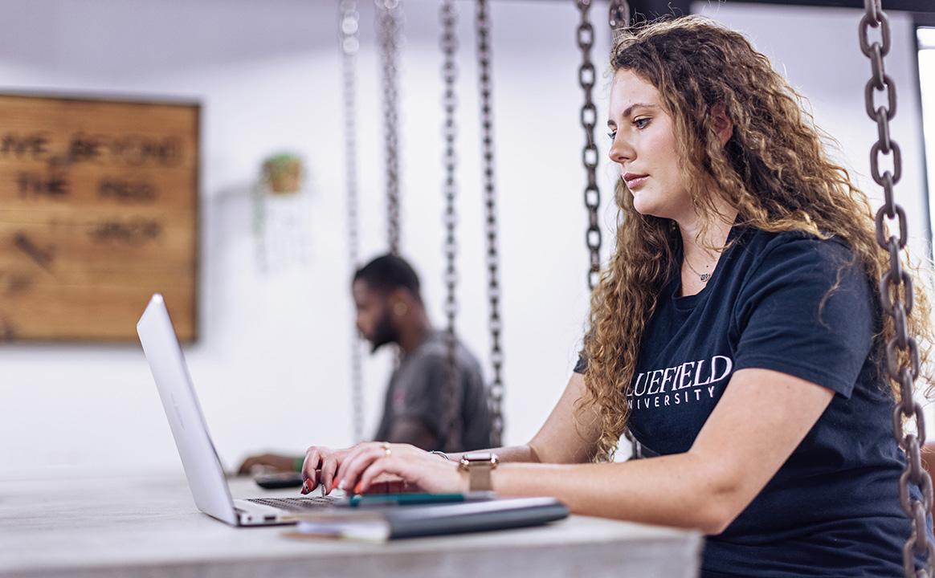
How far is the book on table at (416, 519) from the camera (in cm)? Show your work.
Edges: (297, 532), (568, 510)
Physical span ≈ 24.5 cm
Span in pixels = √((568 - 297)² + (532 - 510)²) = 272 px
Focal length ≈ 1060 px
Distance from the camera = focal length × physical span / span in pixels = 1060 × 24.5 / 272 = 95.5 cm
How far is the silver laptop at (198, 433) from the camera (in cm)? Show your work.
Edges: (151, 298), (329, 509)
Physical span ≈ 30.5 cm
Span in pixels = √((329 - 151)² + (509 - 298)²) = 276 px
Distance from the camera = focal length × physical span / span in pixels = 1060 × 30.5 / 276 = 117.1 cm
